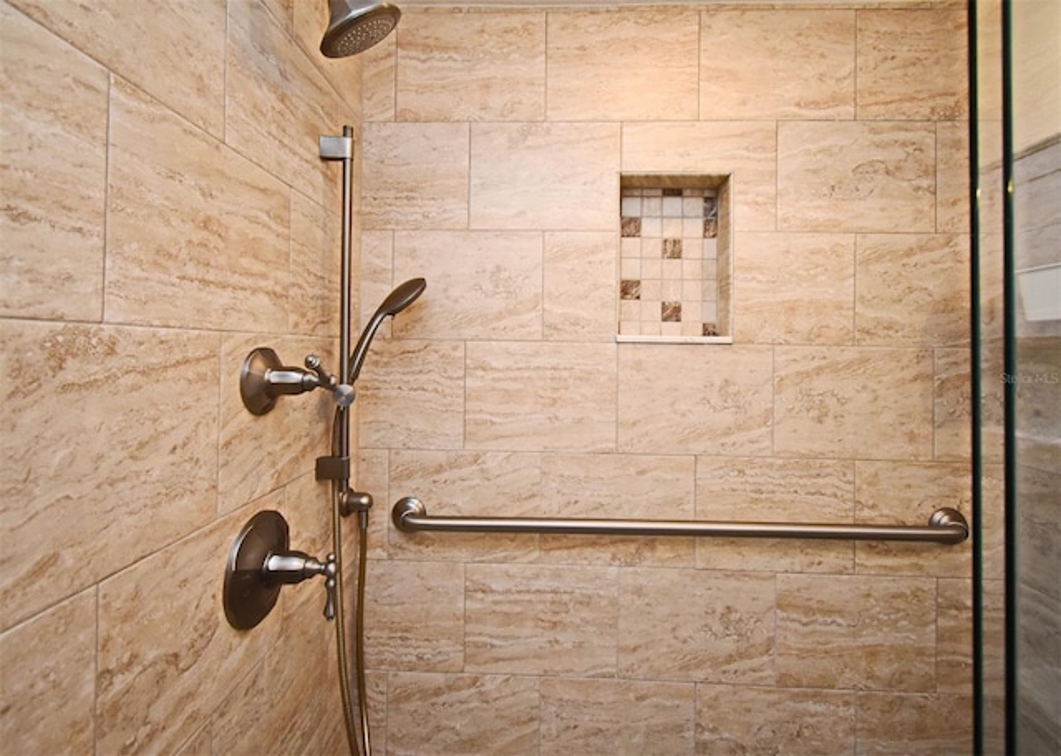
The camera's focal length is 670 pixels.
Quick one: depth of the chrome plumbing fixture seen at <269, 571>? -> 91.8 cm.
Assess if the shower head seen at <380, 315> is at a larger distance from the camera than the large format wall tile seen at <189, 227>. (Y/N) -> Y.
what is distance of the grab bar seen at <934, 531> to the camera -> 120.3 cm.
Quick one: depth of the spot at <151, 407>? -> 73.4 cm.
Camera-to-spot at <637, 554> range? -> 127.0 cm.
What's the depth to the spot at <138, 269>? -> 71.1 cm.
